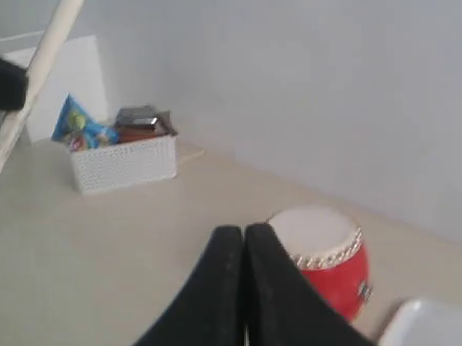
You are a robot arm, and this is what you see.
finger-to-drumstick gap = 29.8 cm
